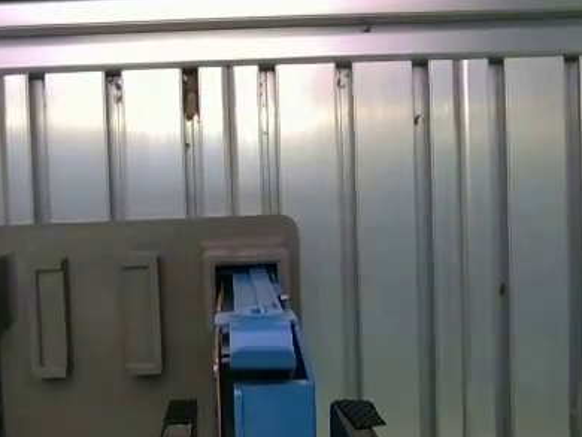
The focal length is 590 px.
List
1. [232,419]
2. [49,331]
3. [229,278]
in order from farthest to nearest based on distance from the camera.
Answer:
1. [49,331]
2. [229,278]
3. [232,419]

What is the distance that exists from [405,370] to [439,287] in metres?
0.048

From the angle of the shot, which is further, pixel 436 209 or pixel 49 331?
pixel 436 209

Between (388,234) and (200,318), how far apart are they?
0.107 m

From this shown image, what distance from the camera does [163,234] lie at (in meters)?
0.296

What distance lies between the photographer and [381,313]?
32.0cm

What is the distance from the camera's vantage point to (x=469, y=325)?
327 millimetres

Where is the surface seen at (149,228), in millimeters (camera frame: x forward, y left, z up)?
(295, 71, -5)

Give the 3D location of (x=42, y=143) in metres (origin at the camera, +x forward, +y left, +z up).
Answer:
(0.297, 0.130, 0.039)

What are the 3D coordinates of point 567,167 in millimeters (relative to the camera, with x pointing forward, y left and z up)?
(327, -145, 27)

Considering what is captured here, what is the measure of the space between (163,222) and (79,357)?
0.266 feet

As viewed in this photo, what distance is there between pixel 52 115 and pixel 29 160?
0.087ft

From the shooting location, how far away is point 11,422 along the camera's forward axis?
0.965 feet

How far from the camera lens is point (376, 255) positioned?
31.8cm

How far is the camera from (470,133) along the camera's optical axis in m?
0.320

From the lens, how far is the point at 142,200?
30.3 centimetres

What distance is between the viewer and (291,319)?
165 mm

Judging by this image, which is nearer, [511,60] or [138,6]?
[138,6]

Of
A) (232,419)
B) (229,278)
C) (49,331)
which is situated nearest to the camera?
(232,419)

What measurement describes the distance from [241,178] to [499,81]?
14.5 centimetres

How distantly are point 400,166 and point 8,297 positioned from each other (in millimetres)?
212

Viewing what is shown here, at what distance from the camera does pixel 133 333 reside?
291mm

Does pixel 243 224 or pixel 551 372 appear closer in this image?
pixel 243 224
